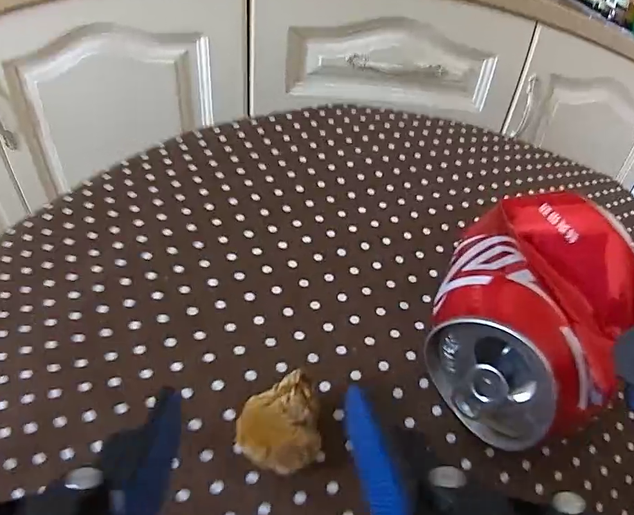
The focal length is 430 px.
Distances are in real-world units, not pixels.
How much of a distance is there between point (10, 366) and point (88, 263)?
0.060 metres

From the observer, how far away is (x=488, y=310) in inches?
4.73

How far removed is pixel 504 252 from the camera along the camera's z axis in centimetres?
13.7

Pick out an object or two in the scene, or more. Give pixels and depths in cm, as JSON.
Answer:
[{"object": "crushed red can", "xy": [533, 325], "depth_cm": 11.1}, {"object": "small tan crumpled scrap", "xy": [278, 430], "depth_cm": 12.2}, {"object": "dotted counter", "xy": [259, 214], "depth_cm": 20.6}]

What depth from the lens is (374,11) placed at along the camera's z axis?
18.85 inches

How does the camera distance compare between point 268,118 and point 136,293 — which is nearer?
point 136,293

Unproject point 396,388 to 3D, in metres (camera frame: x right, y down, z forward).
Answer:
(0.031, 0.048, 0.152)

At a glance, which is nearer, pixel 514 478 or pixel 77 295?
pixel 514 478

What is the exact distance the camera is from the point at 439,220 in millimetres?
218

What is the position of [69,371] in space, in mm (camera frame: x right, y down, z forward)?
(-93, 43, 138)

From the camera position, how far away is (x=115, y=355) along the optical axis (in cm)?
14.7

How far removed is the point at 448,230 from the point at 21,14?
0.565 meters

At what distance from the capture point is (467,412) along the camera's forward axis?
0.136 m

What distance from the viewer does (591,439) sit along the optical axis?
0.143 meters

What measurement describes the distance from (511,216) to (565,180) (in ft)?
0.494

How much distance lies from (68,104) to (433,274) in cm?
56.3

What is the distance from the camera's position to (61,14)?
40.8 centimetres

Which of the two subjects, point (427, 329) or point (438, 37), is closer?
point (427, 329)
